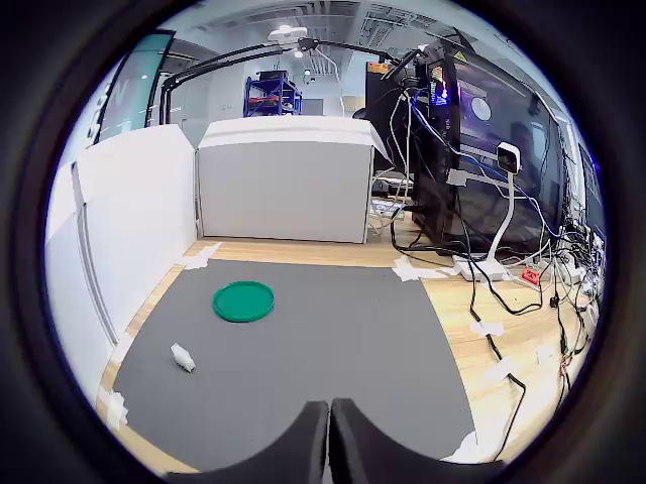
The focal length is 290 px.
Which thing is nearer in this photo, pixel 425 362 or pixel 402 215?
pixel 425 362

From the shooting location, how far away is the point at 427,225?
58.2 cm

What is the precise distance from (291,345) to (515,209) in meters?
0.515

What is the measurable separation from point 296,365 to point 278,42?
21.95 inches

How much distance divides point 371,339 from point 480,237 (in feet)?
1.155

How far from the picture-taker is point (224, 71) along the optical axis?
10.946ft

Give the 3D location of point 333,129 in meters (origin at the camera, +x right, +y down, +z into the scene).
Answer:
(0.014, -0.220, 0.481)

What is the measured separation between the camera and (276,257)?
0.484 meters

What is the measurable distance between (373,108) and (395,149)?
0.110m

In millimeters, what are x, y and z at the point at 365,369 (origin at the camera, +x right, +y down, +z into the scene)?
(40, 121, 263)

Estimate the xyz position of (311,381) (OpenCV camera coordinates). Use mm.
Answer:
(-14, 127, 248)

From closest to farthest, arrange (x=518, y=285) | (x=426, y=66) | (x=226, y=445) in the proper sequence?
(x=226, y=445), (x=518, y=285), (x=426, y=66)

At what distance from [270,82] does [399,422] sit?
4102 mm

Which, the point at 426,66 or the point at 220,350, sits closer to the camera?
the point at 220,350

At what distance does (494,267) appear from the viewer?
17.08 inches

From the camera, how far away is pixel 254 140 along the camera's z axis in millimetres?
468

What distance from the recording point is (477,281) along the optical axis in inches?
16.60

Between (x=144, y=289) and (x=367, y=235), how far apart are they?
44.9 centimetres

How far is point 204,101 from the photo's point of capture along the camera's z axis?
355.2 cm

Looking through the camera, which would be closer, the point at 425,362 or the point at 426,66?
the point at 425,362

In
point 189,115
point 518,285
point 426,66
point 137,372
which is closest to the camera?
point 137,372

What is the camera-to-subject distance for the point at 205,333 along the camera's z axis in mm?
298

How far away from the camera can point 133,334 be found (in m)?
0.264
